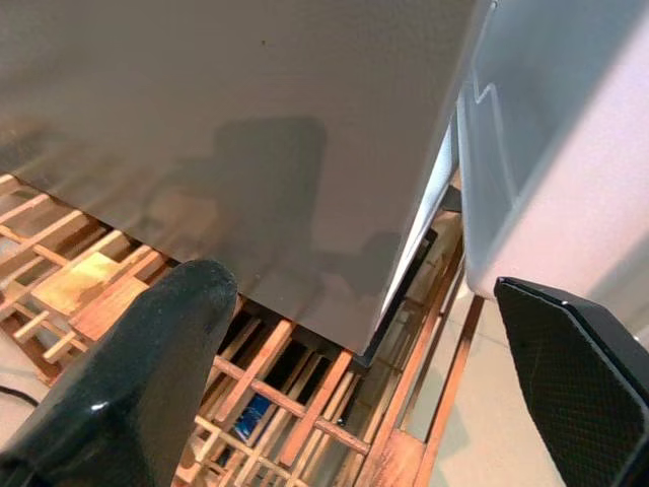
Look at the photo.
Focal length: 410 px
- How far into the scene is the spot at pixel column 276, row 240, counting from the camera? Measure in mm.
- 228 mm
- Please report the distance between the lens and the spot at pixel column 460, row 449. Measure in mm.
- 873 mm
- What's the camera depth reading for the spot at pixel column 532, row 348? Measure in mm.
- 87 mm
- What distance is the spot at pixel column 105, row 203 from the camera at? Measure in mm.
- 304 mm
